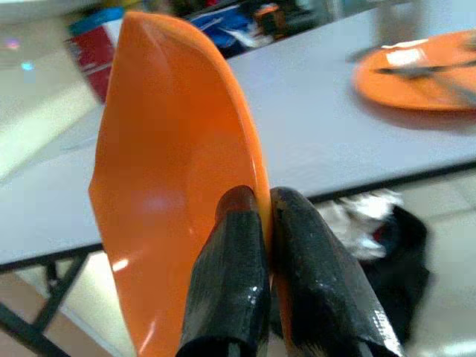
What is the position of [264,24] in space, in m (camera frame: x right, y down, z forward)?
(0.085, -0.459, 0.927)

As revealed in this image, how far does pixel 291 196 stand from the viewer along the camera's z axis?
0.08 m

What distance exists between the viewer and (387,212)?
777 mm

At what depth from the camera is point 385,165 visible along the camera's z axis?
9.81 inches

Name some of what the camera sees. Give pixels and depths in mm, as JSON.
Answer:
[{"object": "orange plate", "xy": [172, 185], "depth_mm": 192}]

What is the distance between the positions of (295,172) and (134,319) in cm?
17.7

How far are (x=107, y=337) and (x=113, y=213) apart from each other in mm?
777

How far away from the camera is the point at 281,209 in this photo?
0.08 meters

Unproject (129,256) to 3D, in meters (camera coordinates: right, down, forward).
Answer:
(-0.073, 0.056, 0.206)

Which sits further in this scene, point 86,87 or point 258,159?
point 86,87

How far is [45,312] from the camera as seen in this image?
58.0 cm

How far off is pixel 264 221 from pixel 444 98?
302mm

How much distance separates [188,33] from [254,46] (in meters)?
0.88

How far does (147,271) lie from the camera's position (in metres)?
0.20

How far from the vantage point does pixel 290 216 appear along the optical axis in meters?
0.07

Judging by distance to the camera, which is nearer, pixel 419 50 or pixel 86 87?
pixel 419 50

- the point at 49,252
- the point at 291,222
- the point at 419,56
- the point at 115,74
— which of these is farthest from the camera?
the point at 419,56

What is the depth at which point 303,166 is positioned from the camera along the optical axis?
0.28 meters
